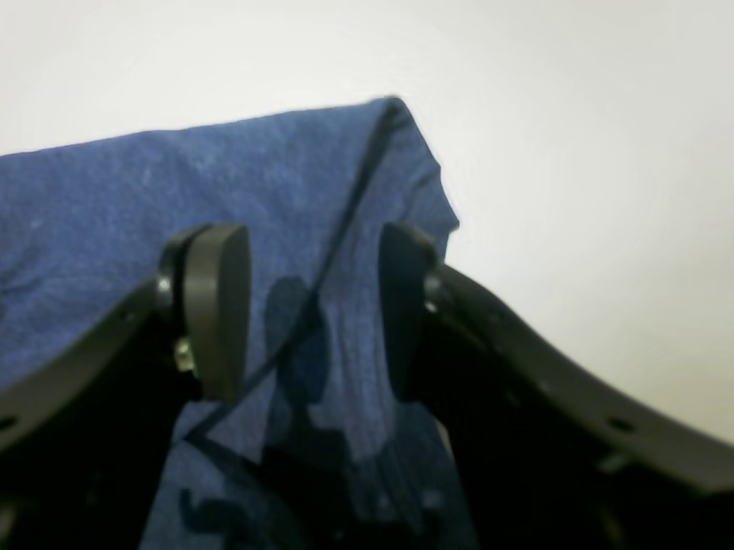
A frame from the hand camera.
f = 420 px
Query: Estimate the true distance between the spot at pixel (350, 511) and the shirt at (99, 205).
Result: 16.1 cm
Query: Which of the shirt at (99, 205) or the spot at pixel (118, 329) is the shorter distance from the camera?
Result: The spot at pixel (118, 329)
Query: Let me know the depth of the spot at pixel (177, 111).
Result: 18.1 cm
